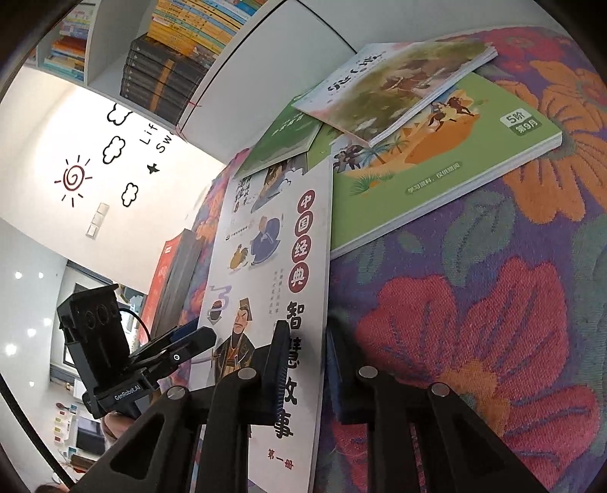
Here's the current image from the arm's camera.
From this vantage point, how far off is the surface at (445, 284)? Roughly is fine. Use a full sentence. Answer: From the lens, the surface at (445, 284) is about 85 millimetres away.
How far off is the surface at (142, 191) from whoever took this picture? Roughly is fine. Use a full sentence. Answer: The surface at (142, 191) has a depth from the camera of 1323 millimetres.
Tell me how far into the scene the surface at (181, 217) sits, measured from the camera. Roughly is fine. Use a full sentence. Answer: The distance from the camera to the surface at (181, 217) comes out to 1531 millimetres.
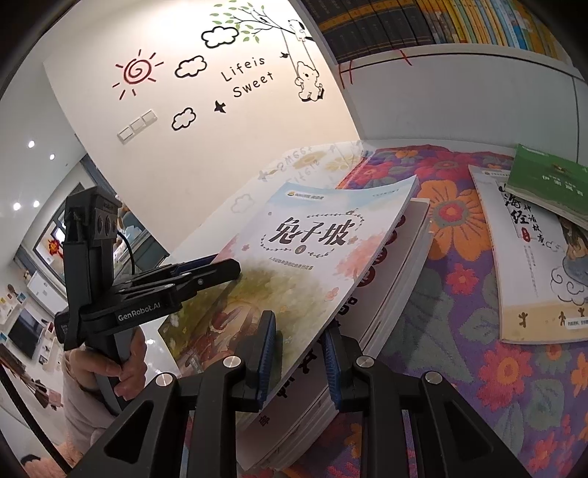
From this vantage point, how far off is the surface at (366, 268)? Roughly is fine. Use a full sentence. Answer: From the lens, the surface at (366, 268) is about 123 millimetres away.
How far off is the surface at (190, 140) from whoever took this picture? Roughly is fine. Use a full sentence. Answer: The surface at (190, 140) has a depth from the camera of 1147 millimetres.
Tell me how far into the scene the surface at (260, 394) sits, measured from the camera. Roughly is fine. Use a full sentence. Answer: The distance from the camera to the surface at (260, 394) comes out to 68 millimetres.
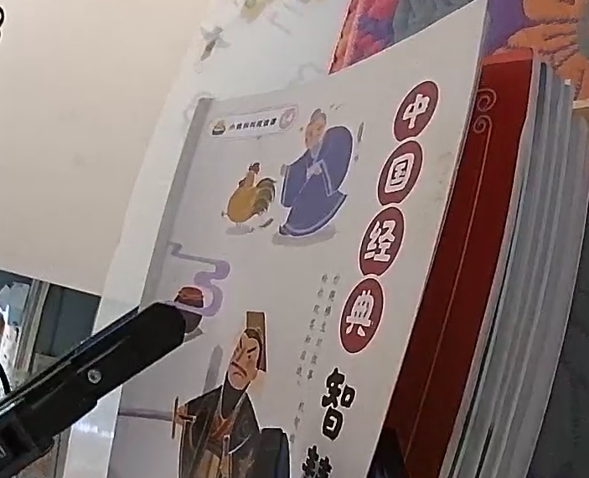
From this vantage point, how far off is the surface at (64, 341)? Roughly is fine. Use a full sentence. Answer: From the lens, the surface at (64, 341) is about 1445 millimetres away.
How far off is the surface at (65, 70) from whoever took this picture? Roughly is fine. Use a full sentence. Answer: The surface at (65, 70) has a depth from the camera of 1287 millimetres.
Tell me how far into the scene the surface at (526, 102) sits, measured from the camera. Roughly is fine. Use a full sentence. Answer: The distance from the camera to the surface at (526, 102) comes out to 127 millimetres.
